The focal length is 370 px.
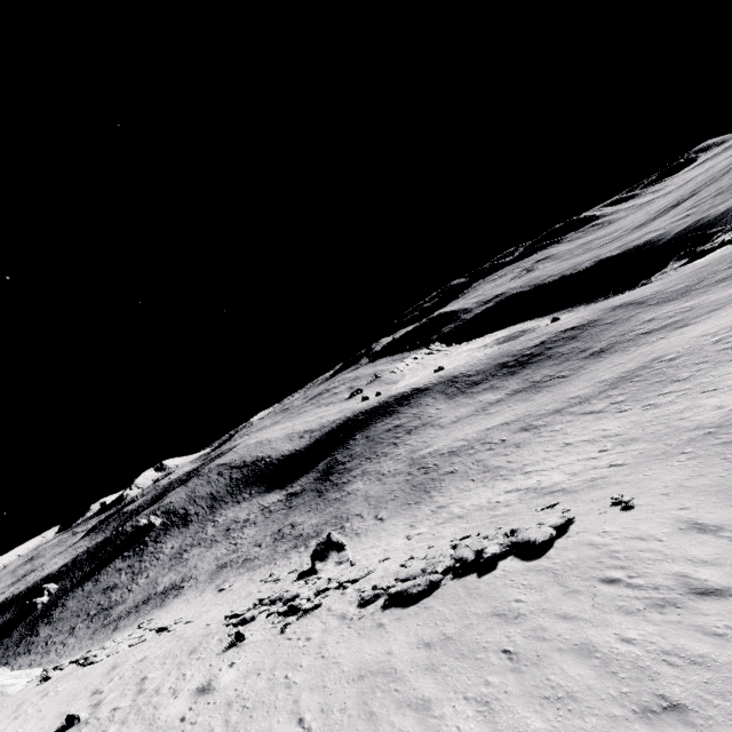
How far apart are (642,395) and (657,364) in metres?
7.64

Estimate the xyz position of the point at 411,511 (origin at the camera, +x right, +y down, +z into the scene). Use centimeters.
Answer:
(401, 1295, 3250)

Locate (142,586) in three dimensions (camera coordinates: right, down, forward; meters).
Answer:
(-39.52, 38.91, 64.69)

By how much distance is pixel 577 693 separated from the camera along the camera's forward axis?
815cm

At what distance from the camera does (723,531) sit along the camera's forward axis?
11.2 meters

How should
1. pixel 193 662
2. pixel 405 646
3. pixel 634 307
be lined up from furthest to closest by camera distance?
pixel 634 307
pixel 193 662
pixel 405 646

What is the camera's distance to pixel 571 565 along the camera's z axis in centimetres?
1246

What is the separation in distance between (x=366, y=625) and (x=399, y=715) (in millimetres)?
4973

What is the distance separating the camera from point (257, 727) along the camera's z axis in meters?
10.8

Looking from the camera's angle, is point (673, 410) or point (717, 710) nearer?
point (717, 710)

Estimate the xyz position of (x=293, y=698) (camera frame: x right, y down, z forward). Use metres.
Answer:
(-2.28, 10.43, 11.48)

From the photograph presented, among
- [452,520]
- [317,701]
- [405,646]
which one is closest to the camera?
[317,701]

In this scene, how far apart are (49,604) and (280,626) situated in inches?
3481

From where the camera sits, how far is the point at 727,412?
62.2 feet

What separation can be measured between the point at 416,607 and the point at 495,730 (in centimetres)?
601

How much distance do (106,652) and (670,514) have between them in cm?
3377

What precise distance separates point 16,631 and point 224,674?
8939 centimetres

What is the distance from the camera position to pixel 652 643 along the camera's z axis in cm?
863

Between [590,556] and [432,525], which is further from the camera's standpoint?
[432,525]

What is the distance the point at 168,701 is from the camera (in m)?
14.1

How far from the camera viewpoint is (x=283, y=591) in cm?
2238

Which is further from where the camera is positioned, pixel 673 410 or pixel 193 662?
pixel 673 410

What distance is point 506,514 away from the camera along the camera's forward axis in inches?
856
